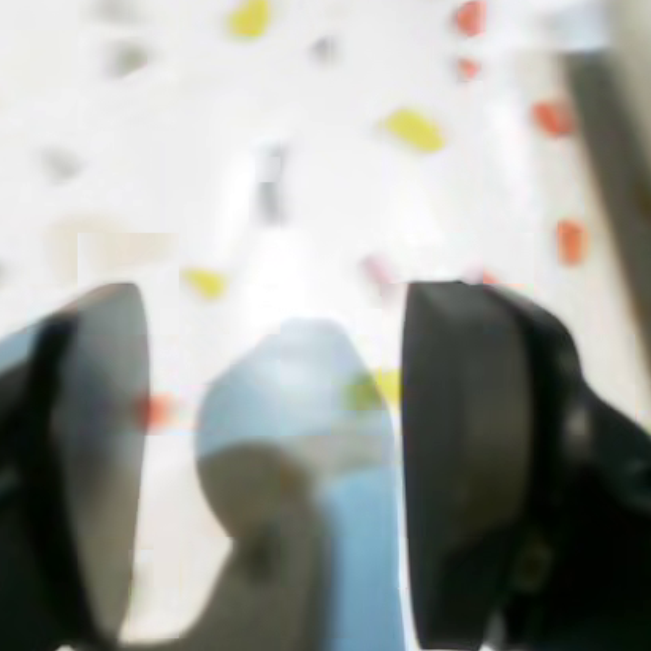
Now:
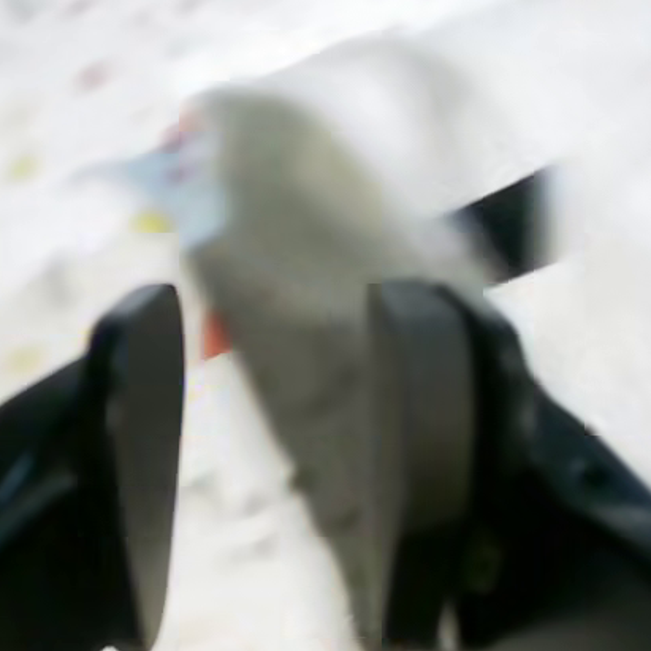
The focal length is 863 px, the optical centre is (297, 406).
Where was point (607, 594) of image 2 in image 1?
on the gripper
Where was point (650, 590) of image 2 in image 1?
on the gripper
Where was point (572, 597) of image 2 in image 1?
on the gripper
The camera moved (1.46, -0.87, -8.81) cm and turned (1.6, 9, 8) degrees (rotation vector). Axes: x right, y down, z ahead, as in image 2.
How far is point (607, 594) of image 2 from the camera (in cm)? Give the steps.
Same point in image 1: it moves with the camera, so can't triangulate
Depth by eye ≈ 7.5 cm
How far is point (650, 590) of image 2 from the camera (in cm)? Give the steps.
Same point in image 1: it moves with the camera, so can't triangulate
Depth by eye ≈ 6.9 cm
